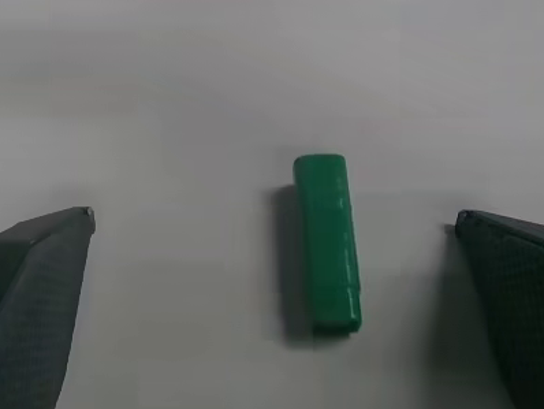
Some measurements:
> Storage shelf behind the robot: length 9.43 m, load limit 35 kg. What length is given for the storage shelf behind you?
9.43 m
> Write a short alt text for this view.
A green, elongated object lies on a pale grey surface between two dark gripper fingers.
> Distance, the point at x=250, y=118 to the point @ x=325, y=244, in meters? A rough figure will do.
about 0.04 m
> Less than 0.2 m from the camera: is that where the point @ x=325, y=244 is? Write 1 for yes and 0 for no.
1
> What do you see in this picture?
I see a long green object with rounded edges on a plain pale surface, casting a shadow to its left, with a dark gripper finger on either side.
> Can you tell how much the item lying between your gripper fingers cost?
No, the photo doesn't show what it cost.
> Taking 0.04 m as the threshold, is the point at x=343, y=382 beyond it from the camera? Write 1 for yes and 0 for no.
1
